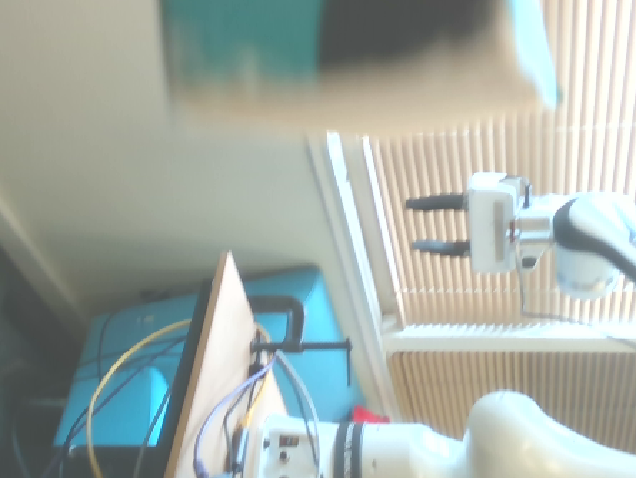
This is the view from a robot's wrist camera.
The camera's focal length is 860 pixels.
how far away is the spot at pixel (233,442) from the camera in this shot
[A] 41 centimetres
[B] 102 centimetres
[C] 64 centimetres

[B]

I need to know which of the spot at pixel (266,435) and the spot at pixel (513,384) is farther from the camera.
[A] the spot at pixel (266,435)
[B] the spot at pixel (513,384)

[B]

What's the camera's distance to the spot at pixel (448,233)?
[A] 167 centimetres
[B] 36 centimetres
[C] 78 centimetres
[D] 17 centimetres

[A]

